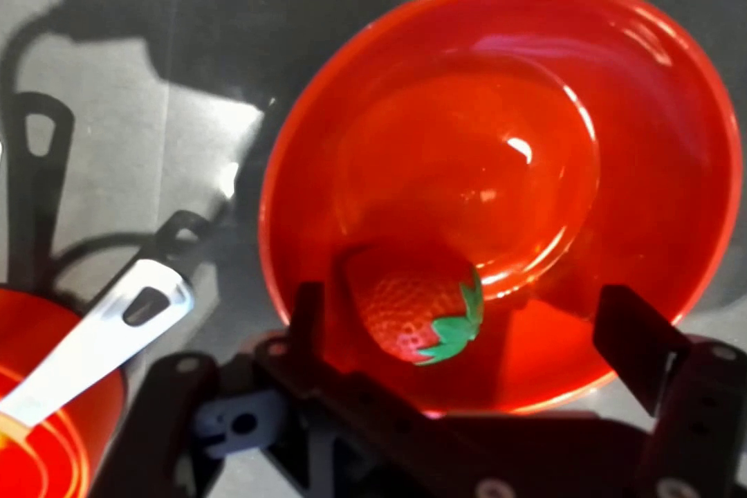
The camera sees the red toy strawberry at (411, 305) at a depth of 6.6 inches.
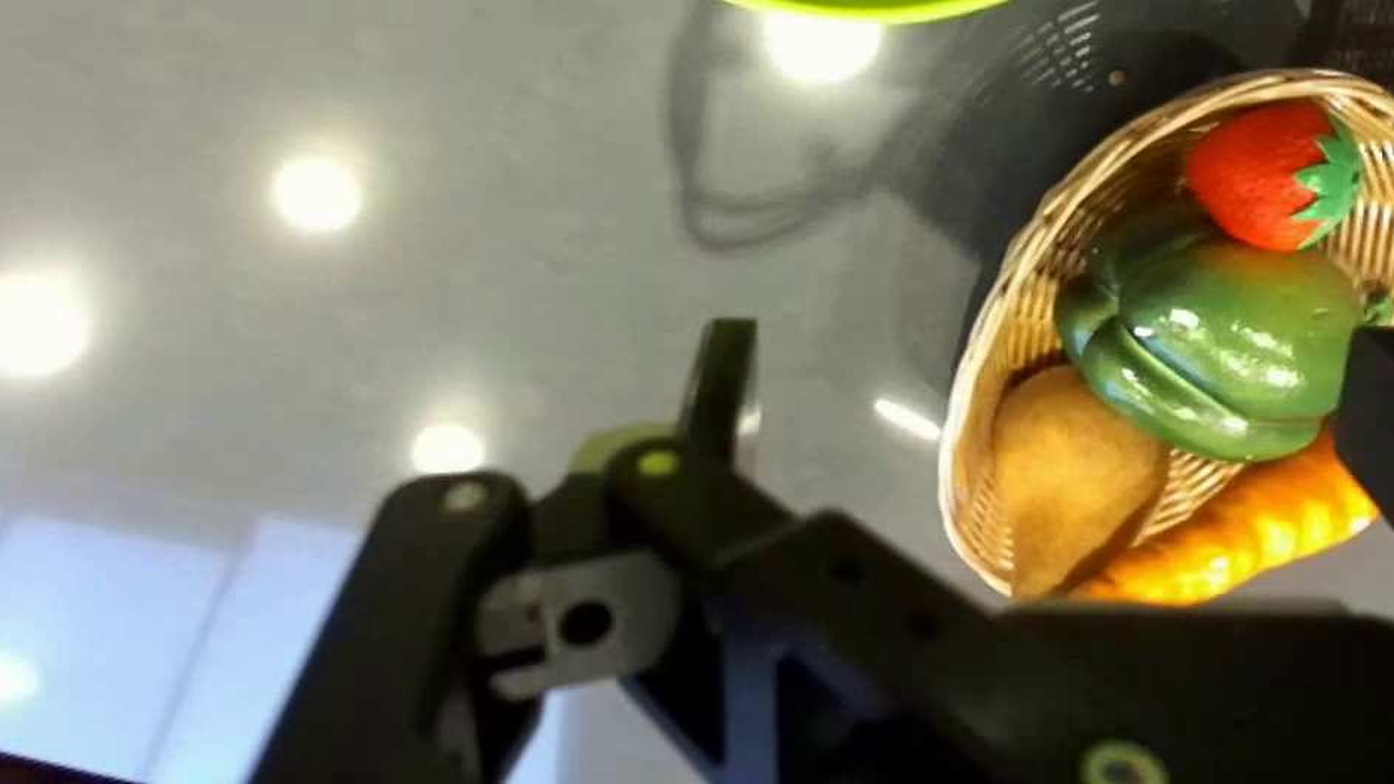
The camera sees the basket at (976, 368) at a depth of 14.0 inches.
